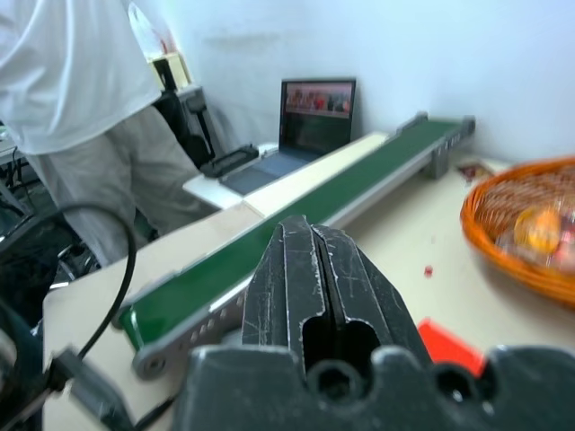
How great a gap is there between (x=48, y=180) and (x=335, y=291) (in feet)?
3.59

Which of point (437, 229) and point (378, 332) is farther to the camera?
point (437, 229)

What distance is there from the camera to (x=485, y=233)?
1.324 ft

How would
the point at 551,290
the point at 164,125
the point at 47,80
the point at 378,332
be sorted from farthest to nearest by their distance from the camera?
the point at 164,125, the point at 47,80, the point at 551,290, the point at 378,332

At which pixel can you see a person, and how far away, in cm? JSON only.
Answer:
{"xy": [80, 117], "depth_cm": 91.2}

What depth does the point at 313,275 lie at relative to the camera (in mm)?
69

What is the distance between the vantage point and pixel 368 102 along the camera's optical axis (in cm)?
89.2

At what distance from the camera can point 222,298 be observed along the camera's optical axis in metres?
0.40

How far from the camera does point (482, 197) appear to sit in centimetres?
44.9

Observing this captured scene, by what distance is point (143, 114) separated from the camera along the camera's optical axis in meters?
0.98

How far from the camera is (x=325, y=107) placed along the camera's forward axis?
99.6 centimetres

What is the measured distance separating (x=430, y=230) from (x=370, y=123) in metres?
0.48

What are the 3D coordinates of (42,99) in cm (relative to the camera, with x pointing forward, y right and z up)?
(87.6, -60.4, 29.2)

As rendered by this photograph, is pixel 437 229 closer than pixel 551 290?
No

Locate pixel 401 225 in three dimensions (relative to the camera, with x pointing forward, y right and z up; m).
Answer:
(0.543, 0.180, -0.015)

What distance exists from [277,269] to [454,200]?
1.853 ft

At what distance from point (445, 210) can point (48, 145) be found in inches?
37.11

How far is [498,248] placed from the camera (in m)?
0.37
